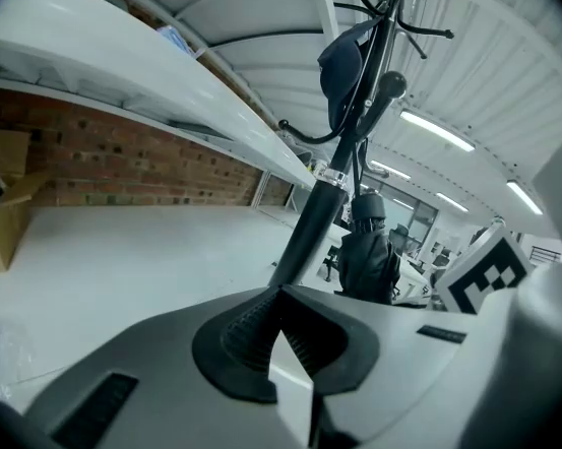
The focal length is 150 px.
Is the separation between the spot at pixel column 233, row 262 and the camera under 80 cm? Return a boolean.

True

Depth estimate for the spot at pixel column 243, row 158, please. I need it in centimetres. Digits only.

108.3

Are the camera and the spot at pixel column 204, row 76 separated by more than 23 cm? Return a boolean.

False

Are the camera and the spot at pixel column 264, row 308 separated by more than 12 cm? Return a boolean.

False

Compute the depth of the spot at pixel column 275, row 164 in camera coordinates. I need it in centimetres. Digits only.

35.0

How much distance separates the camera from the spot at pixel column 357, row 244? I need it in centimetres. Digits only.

15.9

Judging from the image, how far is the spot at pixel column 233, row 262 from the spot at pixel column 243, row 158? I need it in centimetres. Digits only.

82.1

